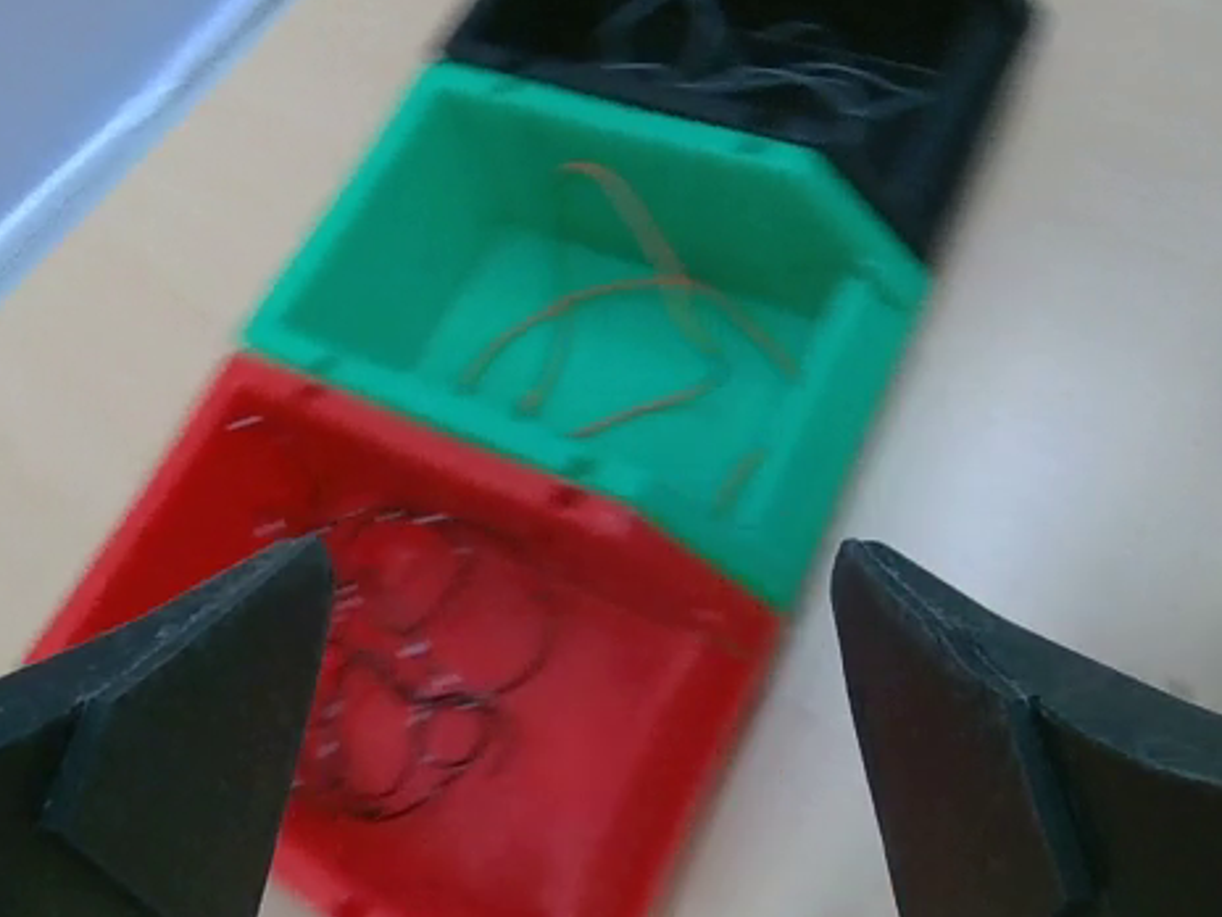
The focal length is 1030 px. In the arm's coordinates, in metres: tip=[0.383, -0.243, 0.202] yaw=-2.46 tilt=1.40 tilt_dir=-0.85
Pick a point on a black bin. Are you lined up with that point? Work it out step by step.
Black bin: at (817, 3)
Where the gripper would land, going straight down: (735, 790)
Gap right in the image ≈ 0.055 m
Gap up in the image ≈ 0.287 m
Image right, in the arm's axes = (cos(yaw), sin(yaw)) = (cos(-2.46), sin(-2.46)) = (-0.777, -0.630)
Image up, in the arm's axes = (-sin(yaw), cos(yaw)) = (0.630, -0.777)
Move = gap right × image right + gap up × image up = 0.055 × (-0.777, -0.630) + 0.287 × (0.630, -0.777) = (0.138, -0.258) m
New position = tip + move = (0.383, -0.243) + (0.138, -0.258) = (0.521, -0.501) m
Length of the move = √(0.138² + (-0.258)²) = 0.293 m
Lined up (within 0.02 m)? 0.293 ≥ 0.02, so no
